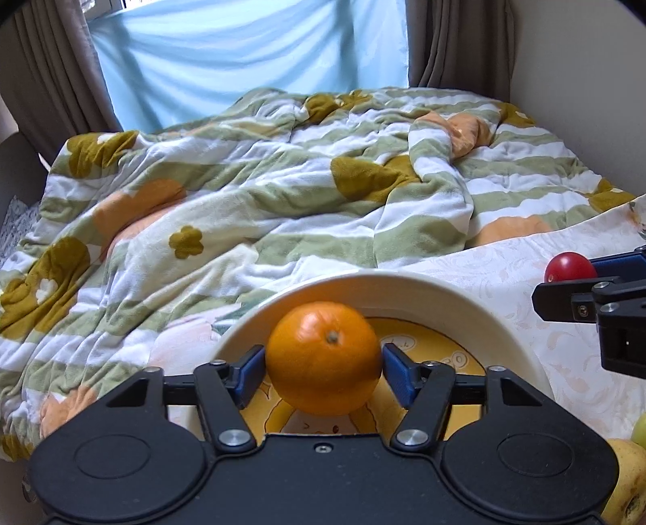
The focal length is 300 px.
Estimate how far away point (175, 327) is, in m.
0.220
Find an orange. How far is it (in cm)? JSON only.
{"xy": [324, 357], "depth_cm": 12.1}
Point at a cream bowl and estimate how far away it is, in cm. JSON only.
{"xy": [403, 282], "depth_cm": 17.0}
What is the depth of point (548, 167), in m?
0.559
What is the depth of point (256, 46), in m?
0.907
